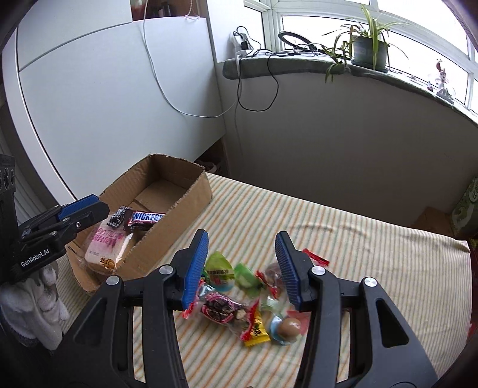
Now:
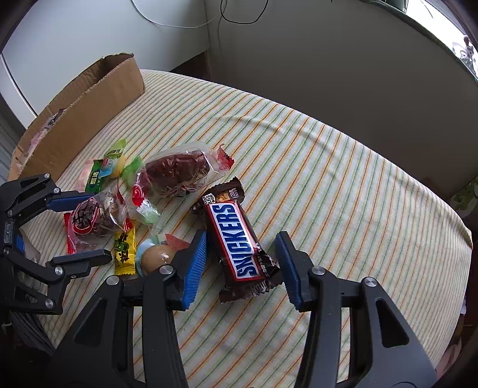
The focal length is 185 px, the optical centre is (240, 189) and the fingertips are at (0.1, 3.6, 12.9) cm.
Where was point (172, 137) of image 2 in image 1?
[263, 245]
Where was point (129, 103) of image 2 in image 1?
[201, 210]
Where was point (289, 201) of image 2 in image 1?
[349, 274]
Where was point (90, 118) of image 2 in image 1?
[175, 227]
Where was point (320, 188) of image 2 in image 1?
[363, 260]
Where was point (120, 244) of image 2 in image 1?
[253, 325]
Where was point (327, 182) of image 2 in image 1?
[366, 255]
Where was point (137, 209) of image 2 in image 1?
[263, 303]
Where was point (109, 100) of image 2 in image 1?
[190, 211]
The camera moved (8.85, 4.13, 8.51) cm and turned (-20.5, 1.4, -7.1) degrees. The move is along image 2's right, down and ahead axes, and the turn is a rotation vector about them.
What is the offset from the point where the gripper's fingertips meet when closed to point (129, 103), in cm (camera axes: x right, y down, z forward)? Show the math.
Same point in image 1: (201, 210)
Lens distortion: too large to triangulate
Depth by eye ≈ 20.3 cm
Right of the camera ≈ -15.5 cm
Down from the camera ≈ -12.0 cm
Offset = (right, down, depth) − fingertips = (-15.5, -12.0, 20.3) − (0.1, 3.6, 12.9) = (-15.6, -15.6, 7.4) cm
Between the fingers? no
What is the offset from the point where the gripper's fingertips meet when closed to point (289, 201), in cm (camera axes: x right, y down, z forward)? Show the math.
Same point in image 1: (349, 274)
Lens distortion: too large to triangulate
Depth by eye ≈ 13.5 cm
Right of the camera = (x − centre x) × depth ÷ focal length = (289 − 240) × 13.5 ÷ 185 = 3.6 cm
Down from the camera = (y − centre y) × depth ÷ focal length = (201 − 189) × 13.5 ÷ 185 = 0.9 cm
Offset = (right, down, depth) − fingertips = (3.6, 0.9, 13.5) − (0.1, 3.6, 12.9) = (3.5, -2.7, 0.6) cm
Between the fingers? no
